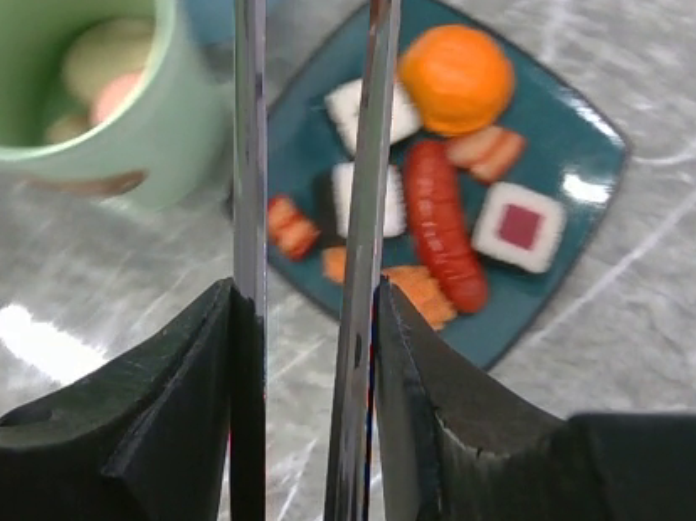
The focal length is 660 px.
Q1. From this photo, how wide is the food at (456, 74)? Answer in a sentence.
A1. The real-world width of the food at (456, 74) is close to 5.5 cm.

Q2. How far into the scene is the food at (456, 74), counting from the camera? Answer in a sentence.
A2. The camera depth at the food at (456, 74) is 35.3 cm.

Q3. Estimate the camera's range to the teal plate at (572, 163). Answer in a sentence.
A3. The distance from the camera to the teal plate at (572, 163) is 37.3 cm.

